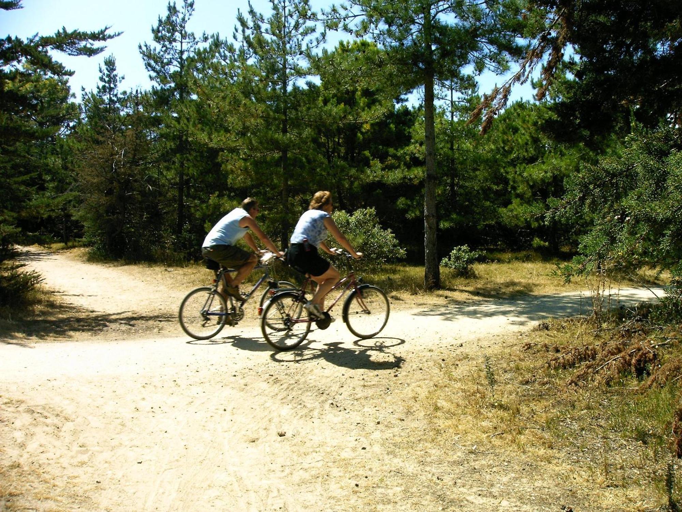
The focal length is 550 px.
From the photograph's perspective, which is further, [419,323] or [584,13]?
[419,323]

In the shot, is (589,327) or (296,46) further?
(296,46)

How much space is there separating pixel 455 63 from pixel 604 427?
9217mm

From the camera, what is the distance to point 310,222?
22.9 feet

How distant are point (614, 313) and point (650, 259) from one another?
1.68m

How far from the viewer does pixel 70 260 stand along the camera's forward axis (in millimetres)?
22375

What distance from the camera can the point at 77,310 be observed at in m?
10.9

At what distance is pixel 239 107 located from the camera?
14.8 m

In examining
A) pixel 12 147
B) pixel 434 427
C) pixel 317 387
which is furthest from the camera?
pixel 12 147

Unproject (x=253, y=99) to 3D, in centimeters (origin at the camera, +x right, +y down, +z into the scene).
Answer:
(-240, -428, 1516)

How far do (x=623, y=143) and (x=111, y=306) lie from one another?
36.0 feet

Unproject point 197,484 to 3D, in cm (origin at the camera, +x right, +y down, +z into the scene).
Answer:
(-109, 173, 420)

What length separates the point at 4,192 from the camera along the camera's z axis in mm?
10789

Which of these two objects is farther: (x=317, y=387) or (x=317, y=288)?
(x=317, y=288)

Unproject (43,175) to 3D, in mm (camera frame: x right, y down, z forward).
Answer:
(-12185, -3307, 22672)

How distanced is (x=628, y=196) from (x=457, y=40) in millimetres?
6519

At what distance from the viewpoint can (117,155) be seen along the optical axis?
2250cm

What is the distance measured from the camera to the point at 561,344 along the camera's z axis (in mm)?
7004

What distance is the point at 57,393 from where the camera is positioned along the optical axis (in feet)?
18.3

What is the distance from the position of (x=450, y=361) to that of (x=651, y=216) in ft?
9.05

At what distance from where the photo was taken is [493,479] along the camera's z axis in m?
4.13

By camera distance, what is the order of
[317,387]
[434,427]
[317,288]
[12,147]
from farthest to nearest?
1. [12,147]
2. [317,288]
3. [317,387]
4. [434,427]

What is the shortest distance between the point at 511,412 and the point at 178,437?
10.1 ft
